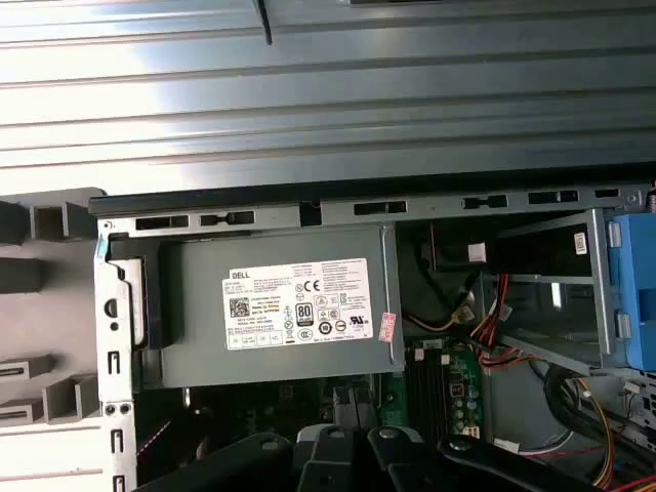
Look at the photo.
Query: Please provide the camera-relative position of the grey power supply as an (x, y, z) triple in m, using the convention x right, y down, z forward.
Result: (-0.031, 0.029, 0.215)
